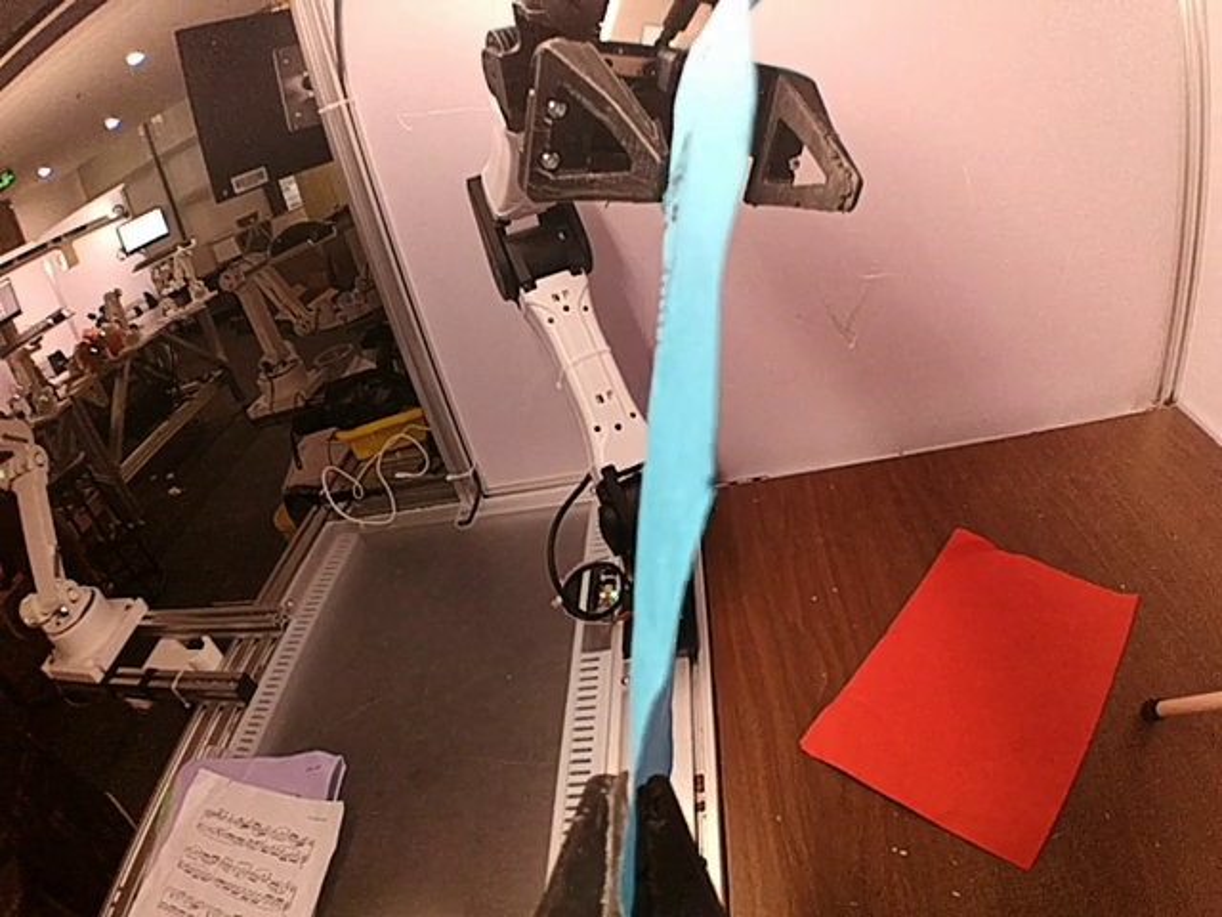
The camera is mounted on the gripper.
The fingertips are 370mm off the table.
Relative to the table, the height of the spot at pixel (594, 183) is 429mm.
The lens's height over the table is 464mm.
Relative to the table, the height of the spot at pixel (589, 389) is 213mm.
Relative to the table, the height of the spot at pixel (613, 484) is 149mm.
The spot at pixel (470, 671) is 0mm above the table.
